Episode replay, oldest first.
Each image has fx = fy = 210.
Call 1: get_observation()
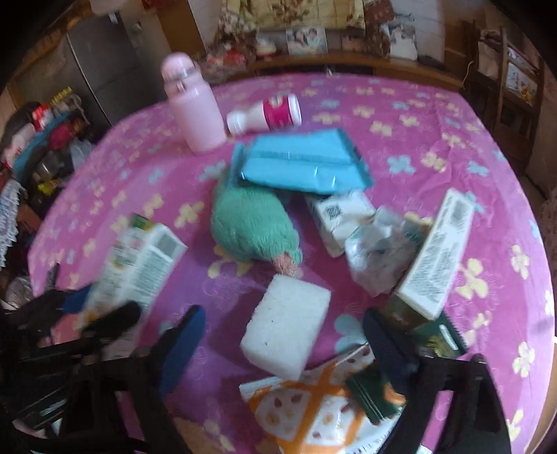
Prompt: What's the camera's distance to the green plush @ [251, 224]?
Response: ~141 mm

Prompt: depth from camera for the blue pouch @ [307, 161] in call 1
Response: ~168 mm

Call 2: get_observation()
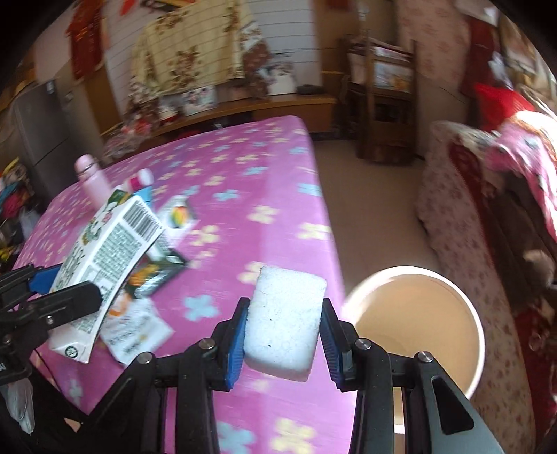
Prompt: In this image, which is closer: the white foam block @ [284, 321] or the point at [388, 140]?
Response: the white foam block @ [284, 321]

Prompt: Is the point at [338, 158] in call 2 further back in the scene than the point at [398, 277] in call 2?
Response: yes

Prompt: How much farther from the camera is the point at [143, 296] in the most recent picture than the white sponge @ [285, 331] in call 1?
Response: 114 mm

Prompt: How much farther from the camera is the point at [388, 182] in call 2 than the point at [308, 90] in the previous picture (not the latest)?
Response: 704 mm

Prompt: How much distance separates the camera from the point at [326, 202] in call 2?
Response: ~1015 mm

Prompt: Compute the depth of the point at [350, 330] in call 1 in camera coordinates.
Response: ~137 mm

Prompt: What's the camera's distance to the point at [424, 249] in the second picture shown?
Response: ~756 mm

